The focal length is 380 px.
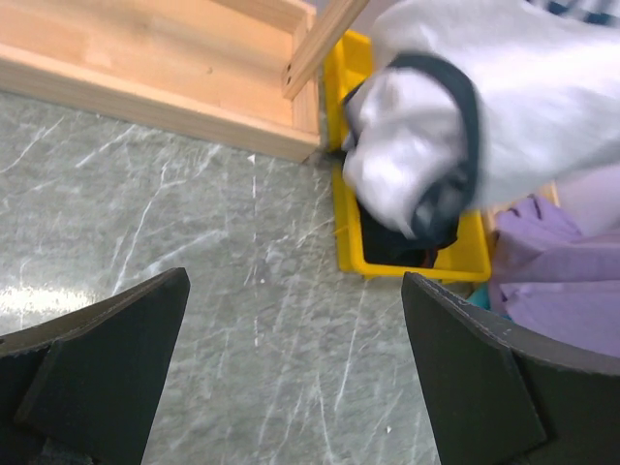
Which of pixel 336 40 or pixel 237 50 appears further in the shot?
pixel 237 50

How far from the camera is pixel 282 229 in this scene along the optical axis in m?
0.481

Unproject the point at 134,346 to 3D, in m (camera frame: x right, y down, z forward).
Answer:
(-0.049, 0.031, 0.106)

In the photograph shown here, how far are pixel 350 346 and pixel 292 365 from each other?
8.4cm

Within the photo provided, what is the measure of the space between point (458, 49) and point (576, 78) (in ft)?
0.320

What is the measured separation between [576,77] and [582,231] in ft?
1.738

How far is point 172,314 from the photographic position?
135 mm

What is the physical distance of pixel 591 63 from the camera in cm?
30.2

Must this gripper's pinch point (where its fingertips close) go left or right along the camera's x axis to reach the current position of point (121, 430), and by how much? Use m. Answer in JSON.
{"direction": "left", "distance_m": 0.044}

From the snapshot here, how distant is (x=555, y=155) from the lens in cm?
33.6

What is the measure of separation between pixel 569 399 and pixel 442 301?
0.181 ft

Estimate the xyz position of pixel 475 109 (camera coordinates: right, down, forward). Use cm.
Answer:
(14.4, -10.8, 32.6)

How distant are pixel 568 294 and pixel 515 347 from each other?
0.390 m

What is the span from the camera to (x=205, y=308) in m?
0.407

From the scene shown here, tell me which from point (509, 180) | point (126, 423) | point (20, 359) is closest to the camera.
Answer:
point (20, 359)

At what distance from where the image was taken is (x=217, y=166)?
18.20 inches

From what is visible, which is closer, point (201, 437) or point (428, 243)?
point (201, 437)

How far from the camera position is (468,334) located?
9.0cm

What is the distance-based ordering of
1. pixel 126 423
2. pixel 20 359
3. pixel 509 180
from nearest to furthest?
pixel 20 359, pixel 126 423, pixel 509 180

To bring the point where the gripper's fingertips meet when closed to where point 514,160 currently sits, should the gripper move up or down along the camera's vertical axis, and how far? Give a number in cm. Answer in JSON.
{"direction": "up", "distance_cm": 8.6}

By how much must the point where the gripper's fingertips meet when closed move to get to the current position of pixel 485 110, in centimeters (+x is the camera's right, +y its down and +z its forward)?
(15.9, -12.5, 17.7)

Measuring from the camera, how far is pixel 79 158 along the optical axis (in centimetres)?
38.8

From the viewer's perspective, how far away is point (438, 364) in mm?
109

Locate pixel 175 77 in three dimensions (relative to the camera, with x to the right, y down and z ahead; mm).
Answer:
(-164, -194, 463)

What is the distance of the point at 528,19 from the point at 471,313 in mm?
328

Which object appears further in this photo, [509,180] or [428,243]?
[428,243]

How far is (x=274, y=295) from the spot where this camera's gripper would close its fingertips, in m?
0.307
